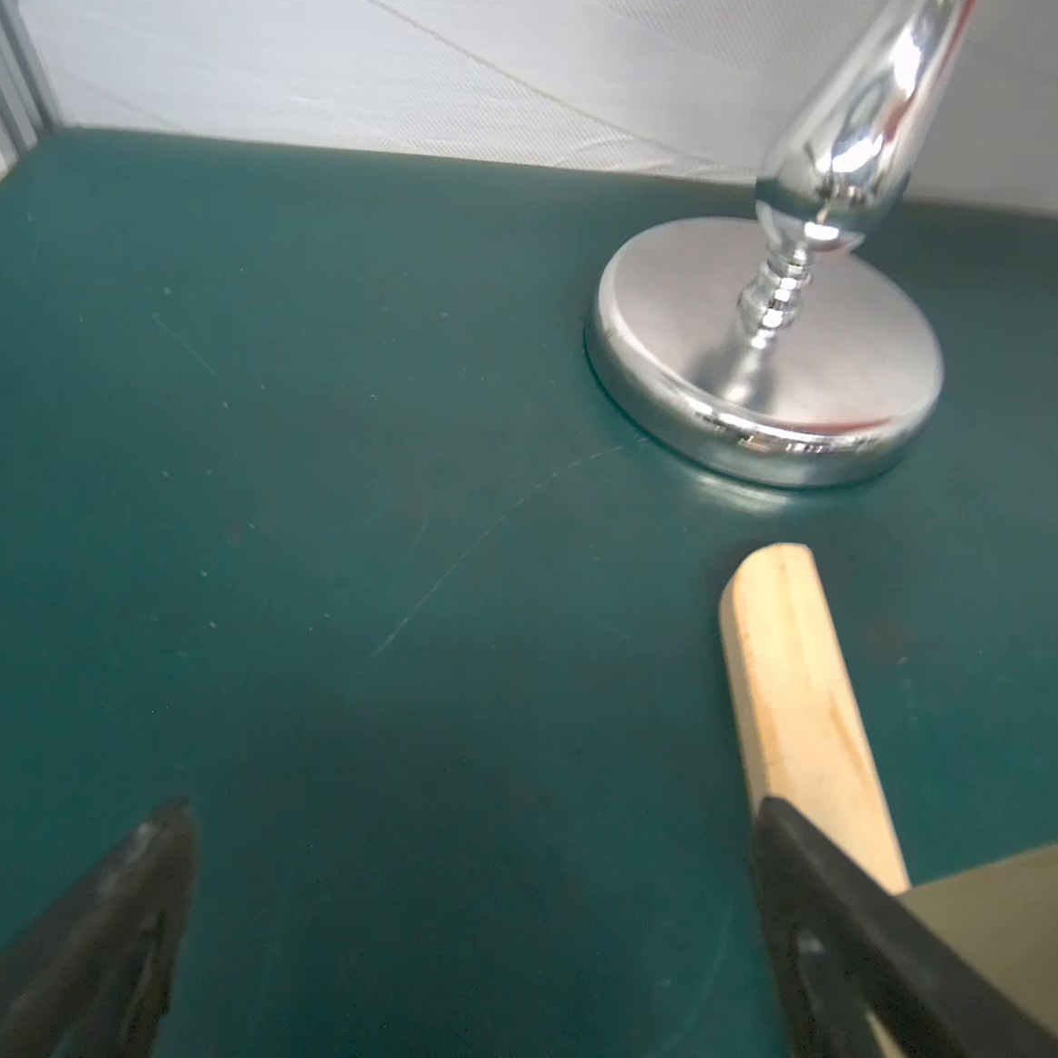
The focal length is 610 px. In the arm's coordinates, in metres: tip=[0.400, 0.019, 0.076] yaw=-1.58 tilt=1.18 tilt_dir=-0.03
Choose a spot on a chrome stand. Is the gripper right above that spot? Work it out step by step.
Chrome stand: at (765, 373)
Spot straight below the gripper: (457, 916)
Offset right in the image ≈ 0.116 m
Offset up in the image ≈ 0.167 m
Image right, in the arm's axes = (cos(yaw), sin(yaw)) = (cos(-1.58), sin(-1.58)) = (-0.009, -1.000)
Image up, in the arm's axes = (-sin(yaw), cos(yaw)) = (1.000, -0.009)
Move = offset right * image right + offset up * image up = 0.116 * (-0.009, -1.000) + 0.167 * (1.000, -0.009) = (0.166, -0.118) m
Target = tip + move = (0.400, 0.019) + (0.166, -0.118) = (0.566, -0.099) m
Length of the move = sqrt(0.166^2 + (-0.118)^2) = 0.204 m
Lined up (within 0.02 m)? 0.204 >= 0.02, so no
